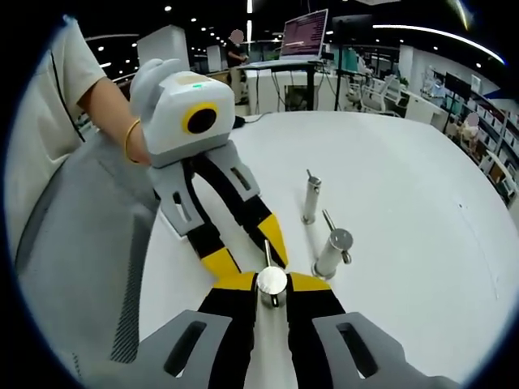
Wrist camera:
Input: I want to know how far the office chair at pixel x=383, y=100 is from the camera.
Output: 158.8cm.
